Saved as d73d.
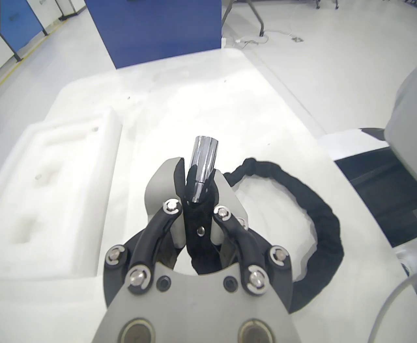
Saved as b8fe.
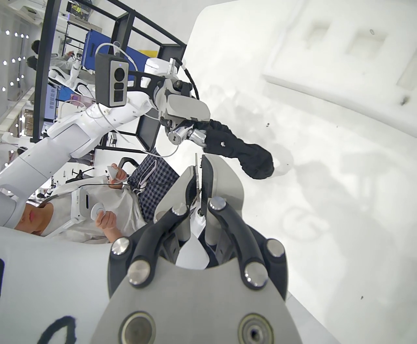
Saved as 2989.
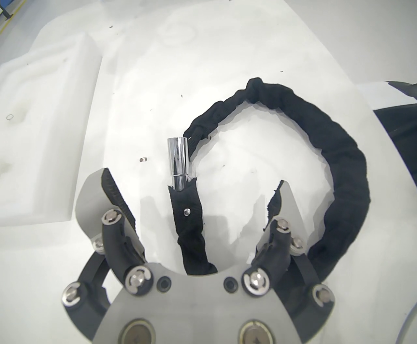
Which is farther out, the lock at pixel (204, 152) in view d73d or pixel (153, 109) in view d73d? pixel (153, 109) in view d73d
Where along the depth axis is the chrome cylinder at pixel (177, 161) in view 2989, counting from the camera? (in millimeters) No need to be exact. 143 millimetres
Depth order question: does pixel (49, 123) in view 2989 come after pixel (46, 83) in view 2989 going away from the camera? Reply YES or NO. NO
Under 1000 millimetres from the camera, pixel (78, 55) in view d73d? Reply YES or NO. NO
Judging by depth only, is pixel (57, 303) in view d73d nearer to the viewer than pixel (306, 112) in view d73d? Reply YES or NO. YES
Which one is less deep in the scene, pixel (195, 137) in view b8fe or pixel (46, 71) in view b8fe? pixel (195, 137) in view b8fe
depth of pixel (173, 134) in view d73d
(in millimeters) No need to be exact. 318 millimetres
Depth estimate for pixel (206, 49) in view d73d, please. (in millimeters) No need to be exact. 533 millimetres
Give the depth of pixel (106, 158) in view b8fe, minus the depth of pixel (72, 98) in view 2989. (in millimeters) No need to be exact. 2882 millimetres
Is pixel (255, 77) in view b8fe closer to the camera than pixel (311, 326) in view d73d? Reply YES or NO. NO
